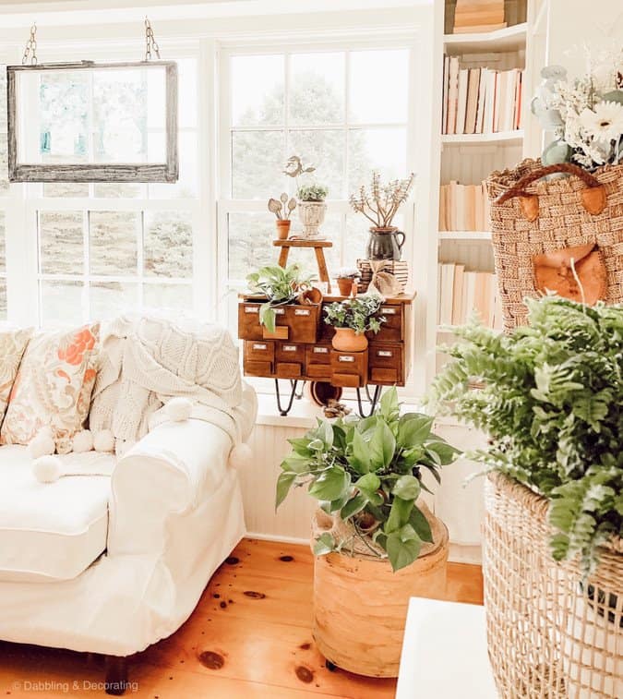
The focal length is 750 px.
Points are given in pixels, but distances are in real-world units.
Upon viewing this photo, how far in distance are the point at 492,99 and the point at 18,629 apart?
7.80 ft

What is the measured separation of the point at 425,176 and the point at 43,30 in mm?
1865

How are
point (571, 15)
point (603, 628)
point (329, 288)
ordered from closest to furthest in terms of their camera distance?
point (603, 628) < point (571, 15) < point (329, 288)

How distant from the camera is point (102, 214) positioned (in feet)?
11.5

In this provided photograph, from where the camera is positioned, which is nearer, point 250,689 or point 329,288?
point 250,689

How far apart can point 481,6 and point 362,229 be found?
0.97m

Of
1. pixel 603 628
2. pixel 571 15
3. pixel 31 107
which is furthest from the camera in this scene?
pixel 31 107

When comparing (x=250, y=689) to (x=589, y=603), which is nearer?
(x=589, y=603)

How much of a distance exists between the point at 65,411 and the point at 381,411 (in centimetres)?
115

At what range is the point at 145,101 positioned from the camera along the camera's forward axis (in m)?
3.32

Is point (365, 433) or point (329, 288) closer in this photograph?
point (365, 433)

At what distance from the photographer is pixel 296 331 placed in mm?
2791

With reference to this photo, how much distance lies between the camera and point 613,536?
21.2 inches

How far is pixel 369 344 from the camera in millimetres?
2775

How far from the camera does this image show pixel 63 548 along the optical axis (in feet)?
6.68

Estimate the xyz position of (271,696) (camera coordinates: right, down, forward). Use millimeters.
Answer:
(-111, 968, 2090)

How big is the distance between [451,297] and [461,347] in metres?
2.34

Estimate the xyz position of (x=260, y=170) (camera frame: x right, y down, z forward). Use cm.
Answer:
(-23, -80, 333)

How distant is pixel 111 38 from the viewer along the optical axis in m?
3.35

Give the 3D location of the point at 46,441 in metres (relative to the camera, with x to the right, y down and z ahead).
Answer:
(-0.91, 0.32, 2.57)

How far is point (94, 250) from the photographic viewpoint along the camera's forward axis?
11.6 feet

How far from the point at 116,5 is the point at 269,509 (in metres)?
2.20

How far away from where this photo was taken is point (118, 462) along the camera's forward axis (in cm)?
215
